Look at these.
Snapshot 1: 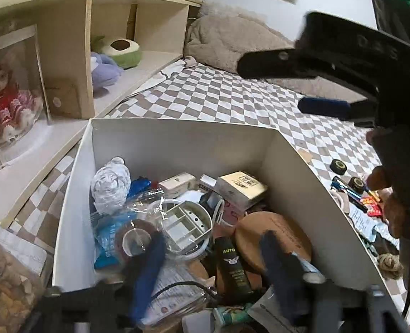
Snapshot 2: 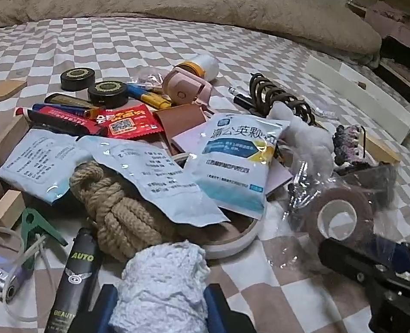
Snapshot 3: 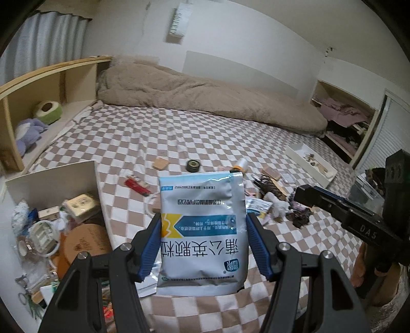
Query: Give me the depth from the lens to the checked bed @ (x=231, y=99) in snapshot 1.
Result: ~673 mm
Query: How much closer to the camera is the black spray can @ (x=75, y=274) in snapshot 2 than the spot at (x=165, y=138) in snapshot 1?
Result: 158 mm
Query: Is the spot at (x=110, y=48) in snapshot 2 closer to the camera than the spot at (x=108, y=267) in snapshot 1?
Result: No
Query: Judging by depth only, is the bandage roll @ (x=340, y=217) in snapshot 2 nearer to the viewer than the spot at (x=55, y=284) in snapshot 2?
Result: No
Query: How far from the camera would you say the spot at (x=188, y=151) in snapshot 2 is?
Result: ~230 mm
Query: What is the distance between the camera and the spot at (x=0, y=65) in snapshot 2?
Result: ~356 mm
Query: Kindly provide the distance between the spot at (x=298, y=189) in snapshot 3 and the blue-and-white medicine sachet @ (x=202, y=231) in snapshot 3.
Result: ~137 mm
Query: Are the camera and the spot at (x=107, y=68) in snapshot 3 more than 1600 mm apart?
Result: No
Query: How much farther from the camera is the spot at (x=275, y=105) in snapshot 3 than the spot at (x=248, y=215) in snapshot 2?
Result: 856 mm
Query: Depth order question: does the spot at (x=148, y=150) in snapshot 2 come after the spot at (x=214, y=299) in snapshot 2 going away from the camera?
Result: Yes
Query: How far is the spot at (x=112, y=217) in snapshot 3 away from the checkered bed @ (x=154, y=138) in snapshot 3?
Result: ~392 mm
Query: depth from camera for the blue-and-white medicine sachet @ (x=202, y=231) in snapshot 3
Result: ~107 mm
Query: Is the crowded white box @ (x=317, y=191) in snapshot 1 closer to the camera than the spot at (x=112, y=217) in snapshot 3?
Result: Yes
